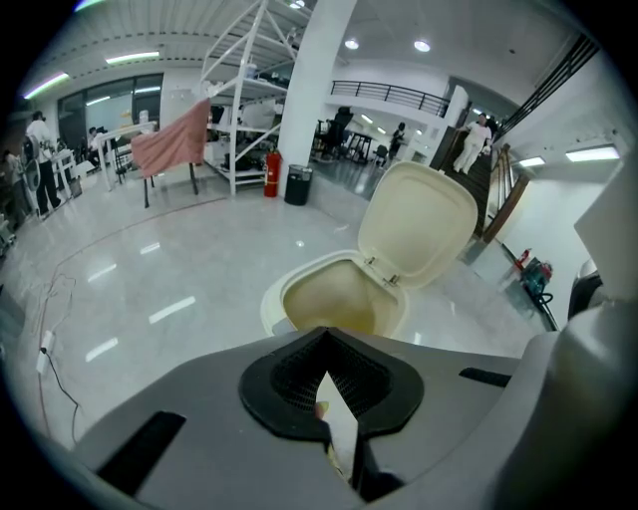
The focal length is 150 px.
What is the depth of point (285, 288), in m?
0.260
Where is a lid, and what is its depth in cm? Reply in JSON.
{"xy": [420, 220], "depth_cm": 25.1}
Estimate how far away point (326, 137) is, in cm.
242.3
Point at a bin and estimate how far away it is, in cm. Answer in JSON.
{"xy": [300, 175], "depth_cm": 122.3}
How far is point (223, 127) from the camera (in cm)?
99.1
